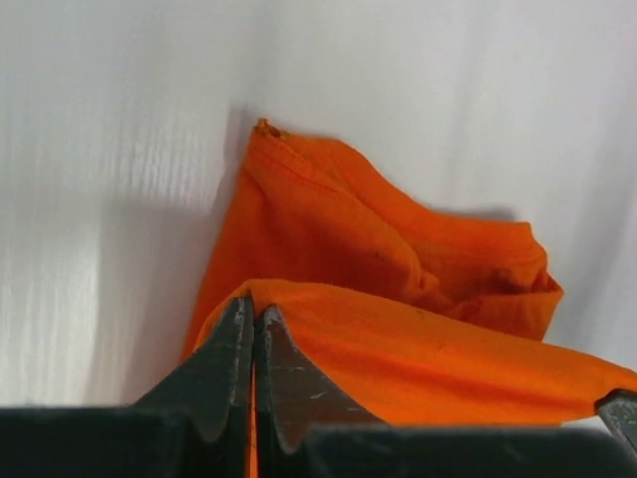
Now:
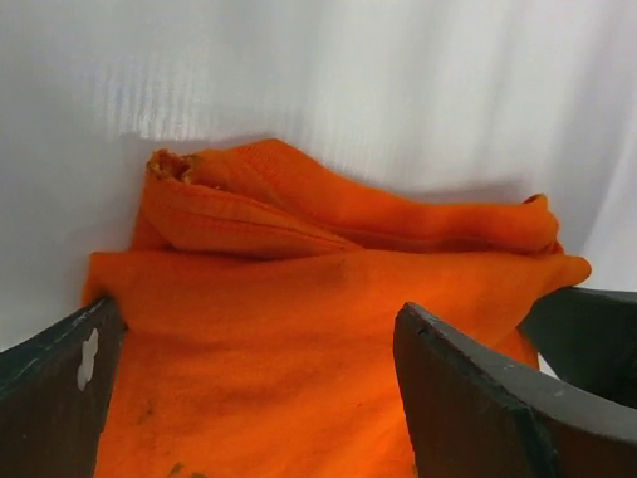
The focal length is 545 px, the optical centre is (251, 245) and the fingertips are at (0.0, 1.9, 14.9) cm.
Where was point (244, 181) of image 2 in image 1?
[318, 160]
